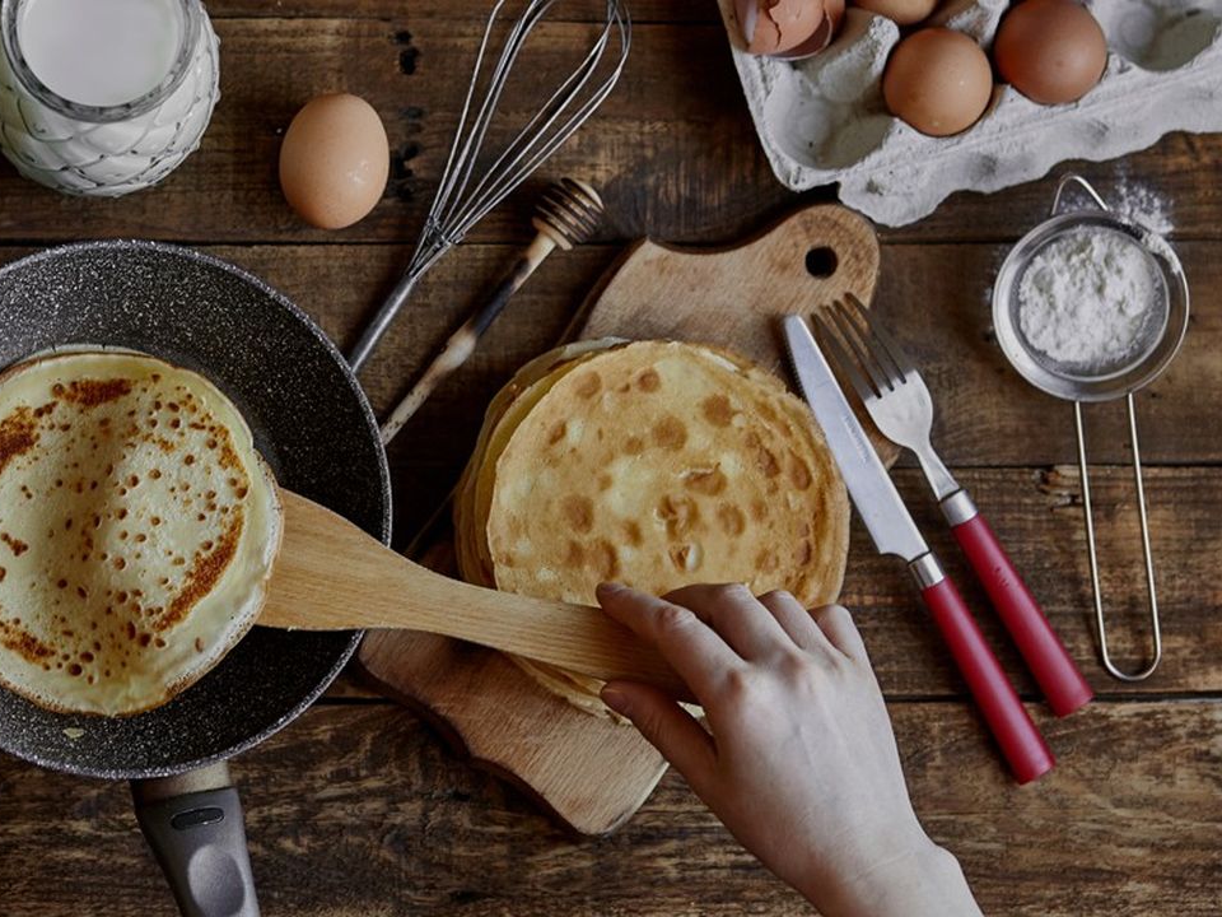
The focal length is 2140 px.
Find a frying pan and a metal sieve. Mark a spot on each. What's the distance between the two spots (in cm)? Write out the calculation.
Frying pan: pixel (284, 433), depth ≈ 88.7 cm
Metal sieve: pixel (1109, 376), depth ≈ 93.3 cm
Gap across the image ≈ 35.7 cm
Depth gap = 93.3 - 88.7 = 4.6 cm
Distance = √(gap across the image² + depth gap²) = √(35.7² + 4.6²) = 36.0 cm
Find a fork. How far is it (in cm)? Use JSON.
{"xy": [968, 526], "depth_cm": 91.4}
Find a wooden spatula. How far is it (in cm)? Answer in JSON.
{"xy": [438, 603], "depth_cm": 80.9}
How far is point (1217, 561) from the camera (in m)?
0.952
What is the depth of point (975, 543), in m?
0.915
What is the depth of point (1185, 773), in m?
0.948
